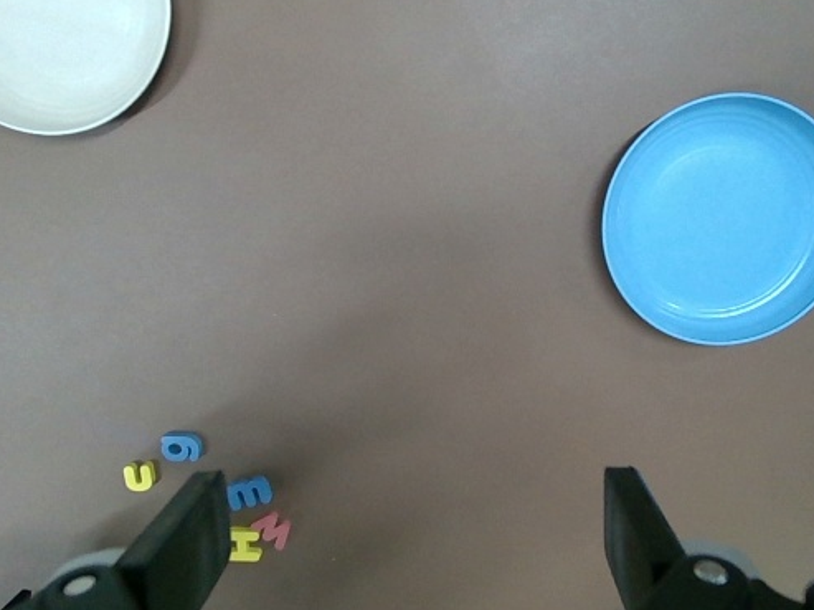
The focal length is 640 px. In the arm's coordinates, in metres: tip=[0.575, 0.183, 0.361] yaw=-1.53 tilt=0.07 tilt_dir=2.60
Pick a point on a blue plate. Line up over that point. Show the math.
Blue plate: at (728, 210)
Where the gripper would land: (458, 242)
Offset right in the picture ≈ 0.217 m
Offset up in the picture ≈ 0.024 m
Picture right, in the arm's axes = (cos(yaw), sin(yaw)) = (cos(-1.53), sin(-1.53)) = (0.041, -0.999)
Picture up, in the arm's axes = (-sin(yaw), cos(yaw)) = (0.999, 0.041)
Move = offset right × picture right + offset up × picture up = 0.217 × (0.041, -0.999) + 0.024 × (0.999, 0.041) = (0.033, -0.216) m
Target = tip + move = (0.575, 0.183) + (0.033, -0.216) = (0.608, -0.033) m
Length of the move = √(0.033² + (-0.216)²) = 0.219 m
Already lined up (within 0.02 m)? 0.219 ≥ 0.02, so no
